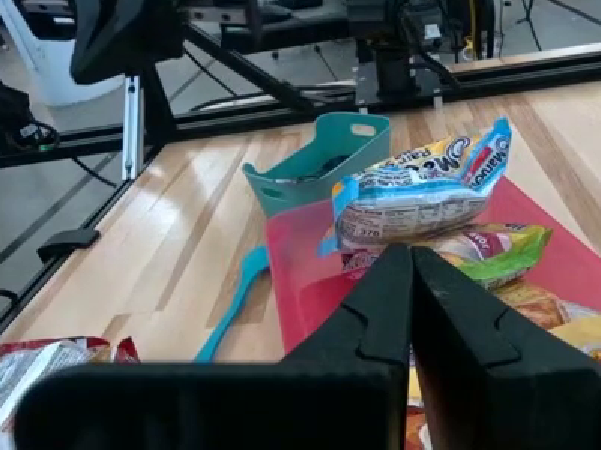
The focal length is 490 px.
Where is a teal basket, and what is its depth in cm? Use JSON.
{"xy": [353, 129], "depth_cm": 56.6}
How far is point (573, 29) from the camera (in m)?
3.865
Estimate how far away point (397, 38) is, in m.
0.664
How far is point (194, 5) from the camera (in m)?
0.347
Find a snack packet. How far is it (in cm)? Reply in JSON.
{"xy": [419, 194], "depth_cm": 29.6}
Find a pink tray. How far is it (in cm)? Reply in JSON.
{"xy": [573, 272], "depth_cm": 28.1}
